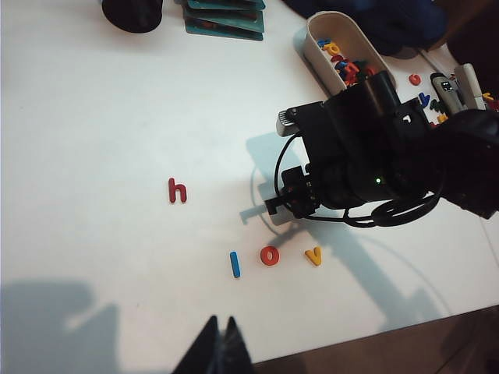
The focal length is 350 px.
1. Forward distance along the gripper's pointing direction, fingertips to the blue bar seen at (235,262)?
27.5 cm
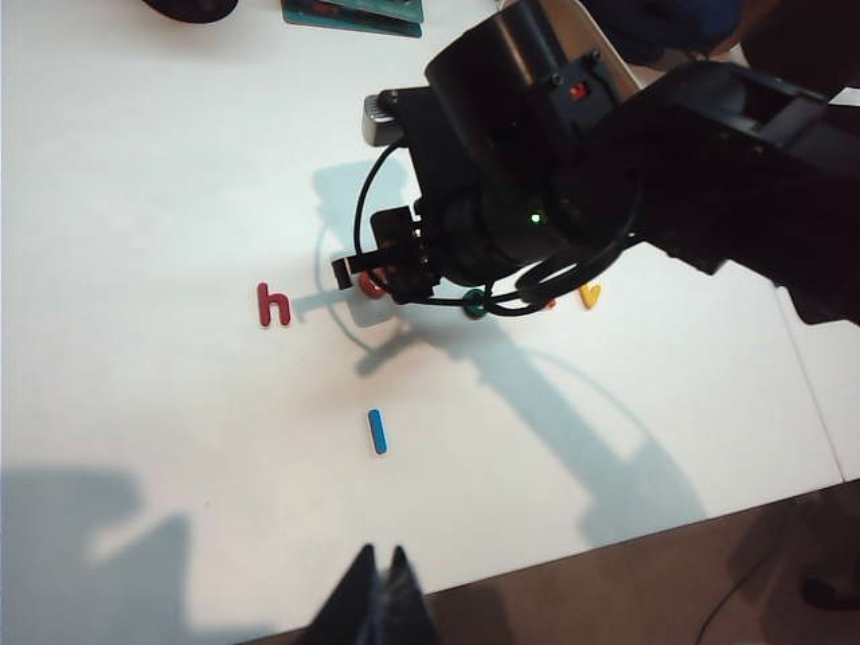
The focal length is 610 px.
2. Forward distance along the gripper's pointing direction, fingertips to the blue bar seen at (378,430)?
27.9 cm
